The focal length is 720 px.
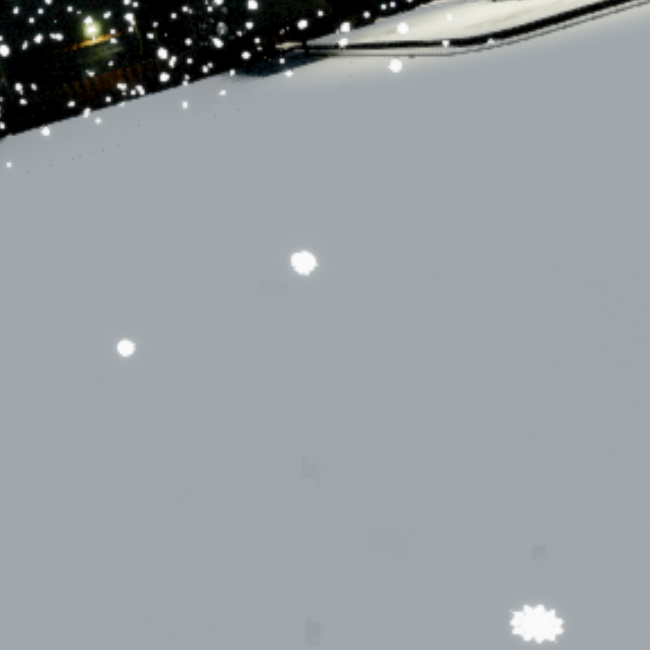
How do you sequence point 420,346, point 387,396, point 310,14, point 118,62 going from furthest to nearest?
point 118,62
point 310,14
point 420,346
point 387,396

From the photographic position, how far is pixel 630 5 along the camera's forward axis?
1519 centimetres

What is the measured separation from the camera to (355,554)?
2.83 meters

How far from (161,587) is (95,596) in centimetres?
28

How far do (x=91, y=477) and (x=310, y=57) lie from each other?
2306 centimetres

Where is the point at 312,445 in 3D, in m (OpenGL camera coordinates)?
(-0.08, -0.56, -3.53)

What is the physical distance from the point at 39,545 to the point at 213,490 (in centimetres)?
83

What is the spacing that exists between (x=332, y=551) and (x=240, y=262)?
148 inches

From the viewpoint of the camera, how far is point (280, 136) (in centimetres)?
1153

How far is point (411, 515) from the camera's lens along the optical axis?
9.72 feet

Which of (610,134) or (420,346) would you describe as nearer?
(420,346)

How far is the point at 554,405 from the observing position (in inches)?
135

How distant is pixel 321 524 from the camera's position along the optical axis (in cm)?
302

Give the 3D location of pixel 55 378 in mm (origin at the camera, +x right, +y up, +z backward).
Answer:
(-1888, -359, -4876)

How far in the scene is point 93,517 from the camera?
11.0ft

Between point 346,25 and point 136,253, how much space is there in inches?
300

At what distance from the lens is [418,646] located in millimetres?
2429

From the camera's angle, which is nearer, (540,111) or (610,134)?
(610,134)

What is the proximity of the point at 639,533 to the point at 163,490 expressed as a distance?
6.54ft

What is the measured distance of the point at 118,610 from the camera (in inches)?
111

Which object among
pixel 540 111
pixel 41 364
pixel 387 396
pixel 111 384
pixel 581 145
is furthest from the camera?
pixel 540 111

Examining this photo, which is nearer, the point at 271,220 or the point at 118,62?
the point at 271,220

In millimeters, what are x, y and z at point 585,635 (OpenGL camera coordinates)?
(763, -919, -2362)
